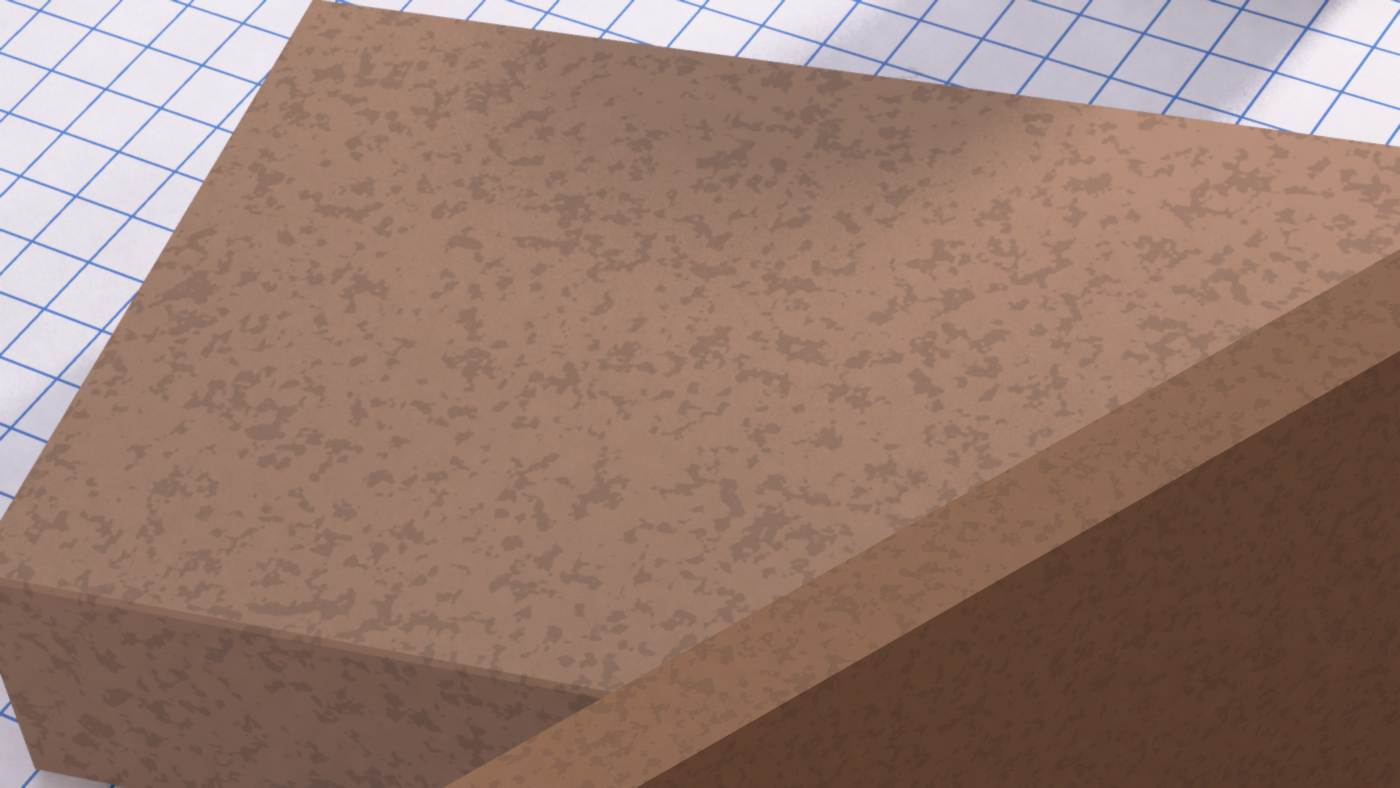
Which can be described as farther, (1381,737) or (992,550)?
(1381,737)

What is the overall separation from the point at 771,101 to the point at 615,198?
0.104 ft

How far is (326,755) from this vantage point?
62.8 centimetres

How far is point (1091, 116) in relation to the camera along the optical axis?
0.666 metres

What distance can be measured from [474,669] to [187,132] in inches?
7.54

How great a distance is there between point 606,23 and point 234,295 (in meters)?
0.131

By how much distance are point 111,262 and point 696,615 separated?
0.179m

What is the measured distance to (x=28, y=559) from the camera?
0.626 m

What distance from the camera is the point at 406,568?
616 millimetres

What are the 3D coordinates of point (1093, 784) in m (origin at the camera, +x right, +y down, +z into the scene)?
(0.043, 0.043, 0.464)

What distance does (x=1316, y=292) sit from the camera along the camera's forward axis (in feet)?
2.076

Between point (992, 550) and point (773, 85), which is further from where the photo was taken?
point (773, 85)

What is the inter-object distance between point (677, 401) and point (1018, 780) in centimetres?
18.5

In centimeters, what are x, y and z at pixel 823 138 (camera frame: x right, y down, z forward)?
(2.0, -4.0, 67.0)

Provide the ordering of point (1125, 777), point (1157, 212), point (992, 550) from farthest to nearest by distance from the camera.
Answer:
point (1157, 212), point (1125, 777), point (992, 550)

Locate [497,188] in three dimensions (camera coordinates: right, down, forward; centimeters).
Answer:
(-3.2, -3.3, 67.1)

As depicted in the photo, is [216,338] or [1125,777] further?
[216,338]

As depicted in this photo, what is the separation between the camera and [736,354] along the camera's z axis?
63.8cm

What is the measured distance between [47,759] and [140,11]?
18.4cm

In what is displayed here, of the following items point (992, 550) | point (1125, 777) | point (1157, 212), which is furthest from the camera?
point (1157, 212)

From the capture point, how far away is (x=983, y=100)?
0.672m

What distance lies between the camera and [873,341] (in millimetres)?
637

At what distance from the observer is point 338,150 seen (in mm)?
682
